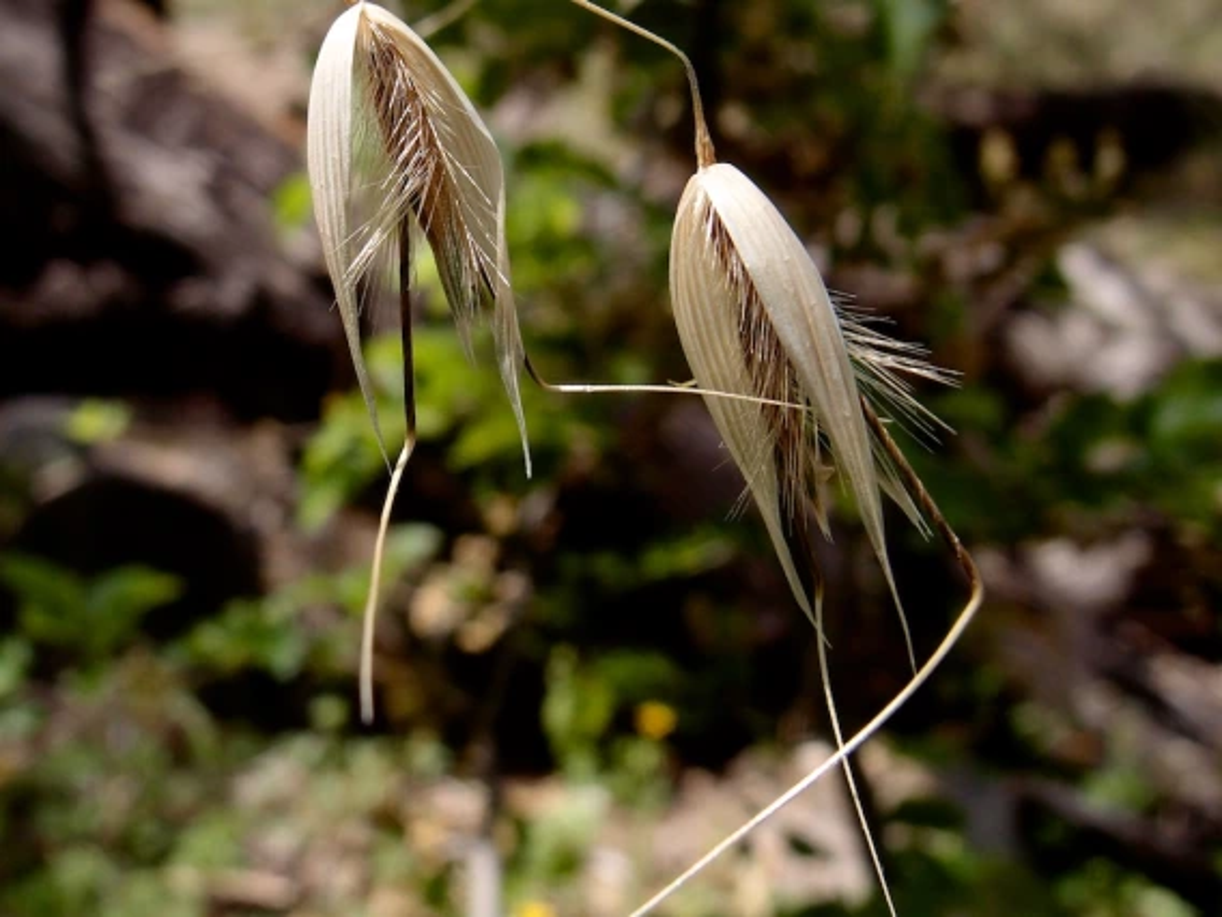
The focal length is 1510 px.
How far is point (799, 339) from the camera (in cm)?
7.0
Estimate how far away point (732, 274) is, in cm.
7.3
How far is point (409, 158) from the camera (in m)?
0.075
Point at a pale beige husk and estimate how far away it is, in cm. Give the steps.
Position in the image: (805, 367)
Endpoints: (702, 168), (908, 642)
Span in pixels = sqrt((908 - 702)**2 + (642 - 168)**2) = 517 px
Actual span ~ 2.5 cm
Distance = focal length * actual span / span in pixels = 1510 * 2.5 / 517 = 7.3 cm
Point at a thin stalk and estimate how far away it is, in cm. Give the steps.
Position in the image: (396, 470)
Endpoints: (366, 724), (409, 224)
Span in pixels = sqrt((409 - 366)**2 + (724 - 224)**2) = 502 px
Actual span ~ 2.3 cm
Distance = focal length * actual span / span in pixels = 1510 * 2.3 / 502 = 6.9 cm
